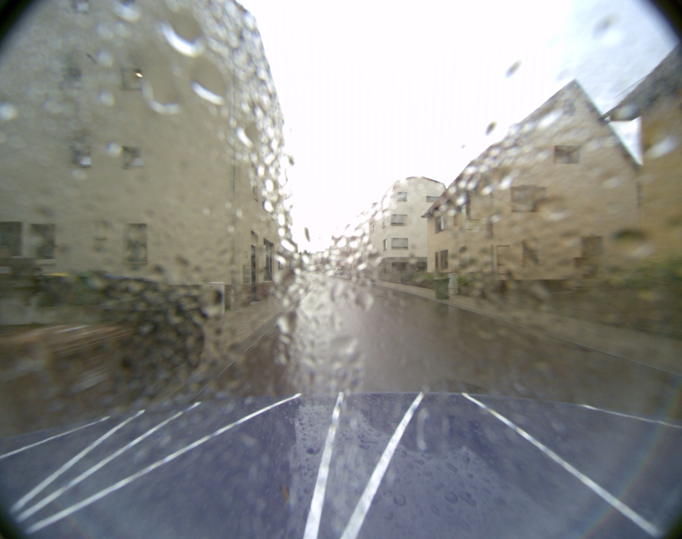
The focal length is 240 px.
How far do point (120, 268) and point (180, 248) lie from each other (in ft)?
7.24

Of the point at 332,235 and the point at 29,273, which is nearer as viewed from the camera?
the point at 29,273

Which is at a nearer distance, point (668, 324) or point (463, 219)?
point (668, 324)

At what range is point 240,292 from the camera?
909cm

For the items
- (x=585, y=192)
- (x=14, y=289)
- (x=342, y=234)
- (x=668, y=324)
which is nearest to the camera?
(x=668, y=324)

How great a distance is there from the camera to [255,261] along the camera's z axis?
11.2m

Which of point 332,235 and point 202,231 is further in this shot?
point 332,235

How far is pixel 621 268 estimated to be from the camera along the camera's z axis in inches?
473

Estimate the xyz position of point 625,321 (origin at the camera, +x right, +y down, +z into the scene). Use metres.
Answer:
(6.63, 1.15, 5.60)

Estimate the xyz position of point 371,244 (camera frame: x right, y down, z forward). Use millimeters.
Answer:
(4348, -4177, 36157)

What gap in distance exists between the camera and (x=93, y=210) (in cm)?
860

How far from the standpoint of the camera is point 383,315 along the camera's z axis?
28.0 ft

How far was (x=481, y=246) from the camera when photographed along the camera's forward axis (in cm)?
1255

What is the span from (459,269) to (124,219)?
16.3 meters

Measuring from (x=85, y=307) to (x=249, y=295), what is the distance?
4.63 m

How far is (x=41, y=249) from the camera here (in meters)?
8.78

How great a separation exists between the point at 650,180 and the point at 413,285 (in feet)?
48.2

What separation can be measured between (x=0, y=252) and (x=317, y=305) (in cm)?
1088

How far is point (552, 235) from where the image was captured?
1179cm

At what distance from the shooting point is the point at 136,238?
30.6 ft

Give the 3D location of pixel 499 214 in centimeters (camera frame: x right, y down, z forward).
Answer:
(765, -280, 1163)

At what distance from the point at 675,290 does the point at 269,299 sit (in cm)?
1335

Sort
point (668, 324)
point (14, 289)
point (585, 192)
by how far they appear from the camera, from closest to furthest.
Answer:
point (668, 324)
point (14, 289)
point (585, 192)
